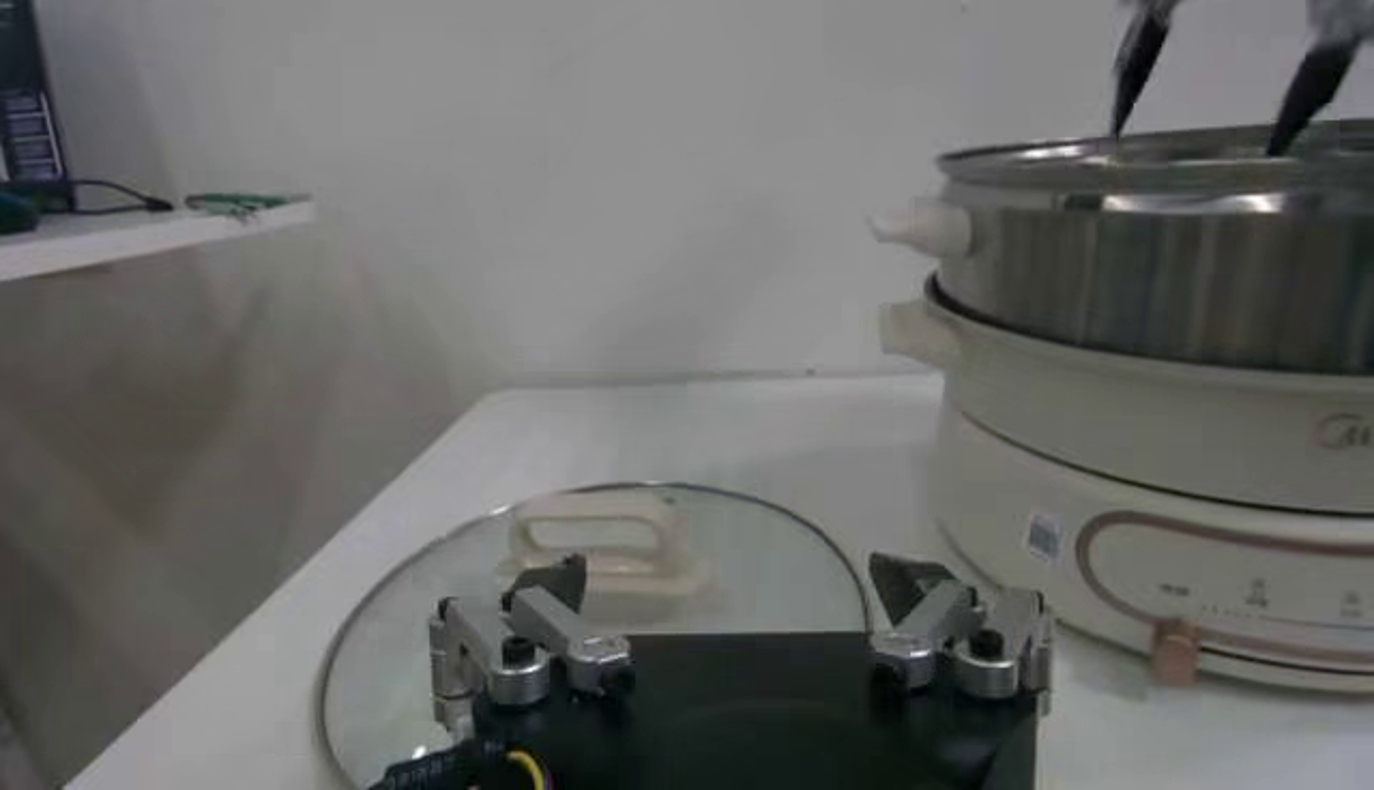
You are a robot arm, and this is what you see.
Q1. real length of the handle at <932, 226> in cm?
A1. Looks like 4.6 cm.

